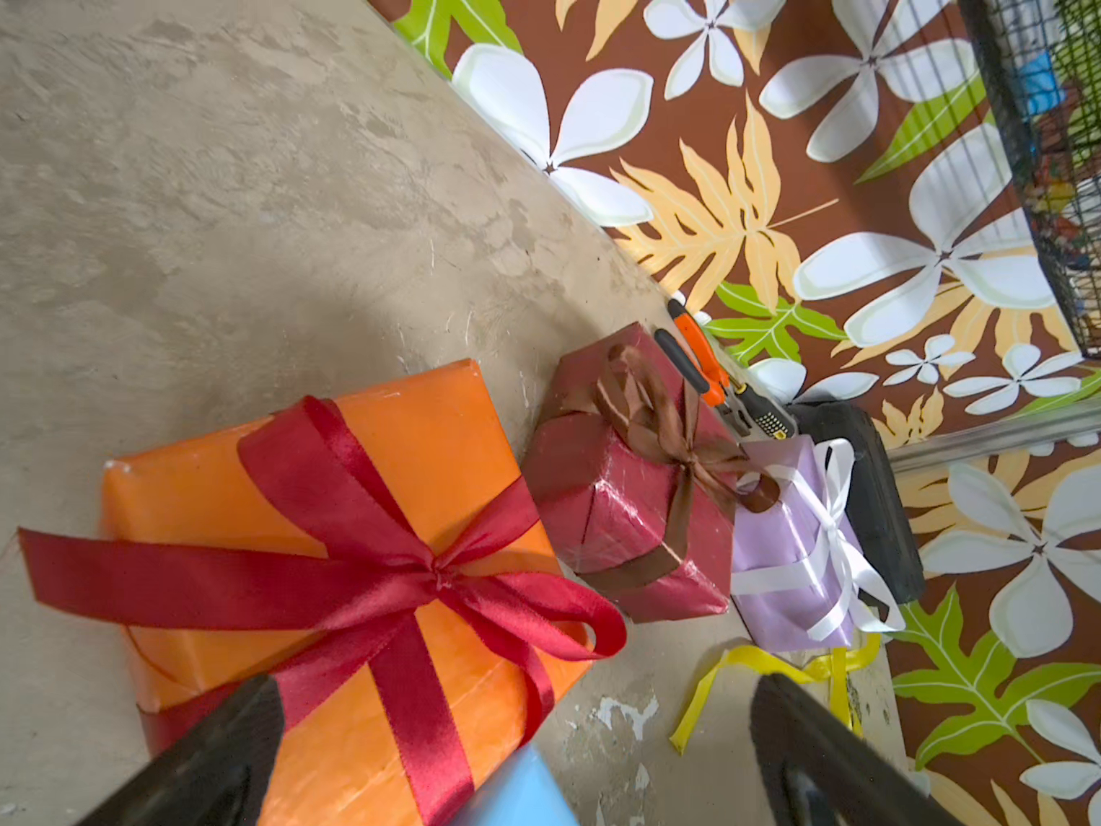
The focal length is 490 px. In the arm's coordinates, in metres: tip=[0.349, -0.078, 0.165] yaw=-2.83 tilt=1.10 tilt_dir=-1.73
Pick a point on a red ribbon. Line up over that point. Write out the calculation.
Red ribbon: pixel (357, 593)
Spot straight below the gripper: (363, 695)
Error right in the picture ≈ -0.010 m
Error up in the picture ≈ 0.025 m
Picture right, in the arm's axes = (cos(yaw), sin(yaw)) = (cos(-2.83), sin(-2.83)) = (-0.952, -0.307)
Picture up, in the arm's axes = (-sin(yaw), cos(yaw)) = (0.307, -0.952)
Move = error right · picture right + error up · picture up = -0.010 · (-0.952, -0.307) + 0.025 · (0.307, -0.952) = (0.017, -0.021) m
New position = tip + move = (0.349, -0.078) + (0.017, -0.021) = (0.366, -0.099) m
Length of the move = √(0.017² + (-0.021)²) = 0.027 m
Lined up already (within 0.02 m)? 0.027 ≥ 0.02, so no
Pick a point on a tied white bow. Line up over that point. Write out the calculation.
Tied white bow: pixel (833, 548)
Spot straight below the gripper: (363, 695)
Error right in the picture ≈ 0.405 m
Error up in the picture ≈ 0.096 m
Picture right, in the arm's axes = (cos(yaw), sin(yaw)) = (cos(-2.83), sin(-2.83)) = (-0.952, -0.307)
Picture up, in the arm's axes = (-sin(yaw), cos(yaw)) = (0.307, -0.952)
Move = error right · picture right + error up · picture up = 0.405 · (-0.952, -0.307) + 0.096 · (0.307, -0.952) = (-0.356, -0.216) m
New position = tip + move = (0.349, -0.078) + (-0.356, -0.216) = (-0.007, -0.294) m
Length of the move = √((-0.356)² + (-0.216)²) = 0.416 m
Lined up already (within 0.02 m)? 0.416 ≥ 0.02, so no
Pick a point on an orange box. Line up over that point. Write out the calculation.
Orange box: pixel (424, 422)
Spot straight below the gripper: (363, 695)
Error right in the picture ≈ 0.010 m
Error up in the picture ≈ 0.086 m
Picture right, in the arm's axes = (cos(yaw), sin(yaw)) = (cos(-2.83), sin(-2.83)) = (-0.952, -0.307)
Picture up, in the arm's axes = (-sin(yaw), cos(yaw)) = (0.307, -0.952)
Move = error right · picture right + error up · picture up = 0.010 · (-0.952, -0.307) + 0.086 · (0.307, -0.952) = (0.017, -0.085) m
New position = tip + move = (0.349, -0.078) + (0.017, -0.085) = (0.366, -0.163) m
Length of the move = √(0.017² + (-0.085)²) = 0.087 m
Lined up already (within 0.02 m)? 0.087 ≥ 0.02, so no
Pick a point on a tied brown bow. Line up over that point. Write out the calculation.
Tied brown bow: pixel (626, 394)
Spot straight below the gripper: (363, 695)
Error right in the picture ≈ 0.130 m
Error up in the picture ≈ 0.138 m
Picture right, in the arm's axes = (cos(yaw), sin(yaw)) = (cos(-2.83), sin(-2.83)) = (-0.952, -0.307)
Picture up, in the arm's axes = (-sin(yaw), cos(yaw)) = (0.307, -0.952)
Move = error right · picture right + error up · picture up = 0.130 · (-0.952, -0.307) + 0.138 · (0.307, -0.952) = (-0.081, -0.171) m
New position = tip + move = (0.349, -0.078) + (-0.081, -0.171) = (0.268, -0.249) m
Length of the move = √((-0.081)² + (-0.171)²) = 0.189 m
Lined up already (within 0.02 m)? 0.189 ≥ 0.02, so no
